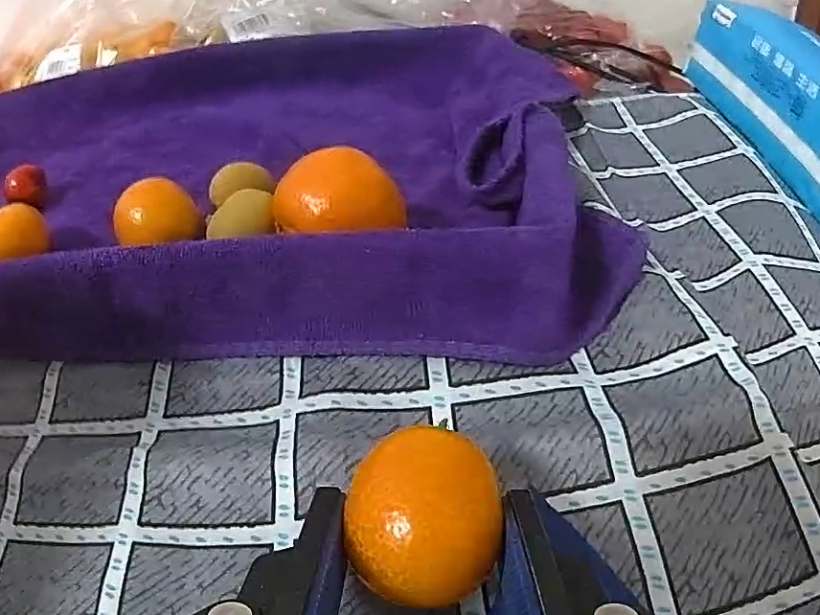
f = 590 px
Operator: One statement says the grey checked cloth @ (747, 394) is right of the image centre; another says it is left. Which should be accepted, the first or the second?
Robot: the first
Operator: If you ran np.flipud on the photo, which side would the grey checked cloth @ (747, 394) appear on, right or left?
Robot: right
